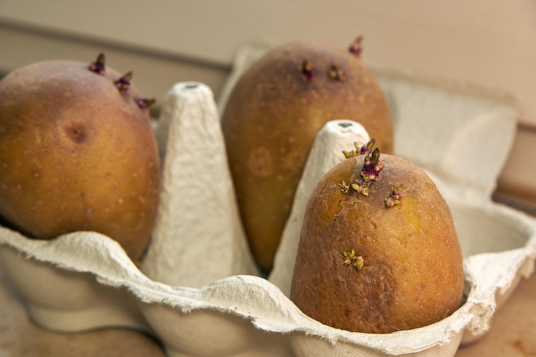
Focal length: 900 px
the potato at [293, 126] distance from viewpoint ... 28.1 cm
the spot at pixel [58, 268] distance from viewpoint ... 26.9 cm
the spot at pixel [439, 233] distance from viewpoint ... 23.7 cm
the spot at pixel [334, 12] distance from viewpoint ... 35.8 cm
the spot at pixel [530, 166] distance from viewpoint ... 34.7 cm
